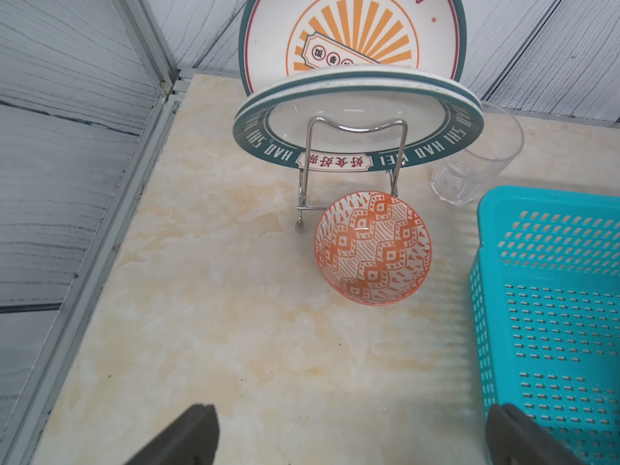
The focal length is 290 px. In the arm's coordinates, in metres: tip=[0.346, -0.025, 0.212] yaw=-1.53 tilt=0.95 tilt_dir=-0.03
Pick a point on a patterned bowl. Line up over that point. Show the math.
Patterned bowl: pixel (372, 247)
Where the gripper would land: (323, 408)
Error right in the image ~ 0.051 m
Error up in the image ~ 0.151 m
Image right, in the arm's axes = (cos(yaw), sin(yaw)) = (cos(-1.53), sin(-1.53)) = (0.041, -0.999)
Image up, in the arm's axes = (-sin(yaw), cos(yaw)) = (0.999, 0.041)
Move = error right * image right + error up * image up = 0.051 * (0.041, -0.999) + 0.151 * (0.999, 0.041) = (0.153, -0.045) m
New position = tip + move = (0.346, -0.025) + (0.153, -0.045) = (0.499, -0.070) m
Distance to move = sqrt(0.153**2 + (-0.045)**2) = 0.159 m
Lined up before the move (within 0.02 m)? 0.159 >= 0.02, so no
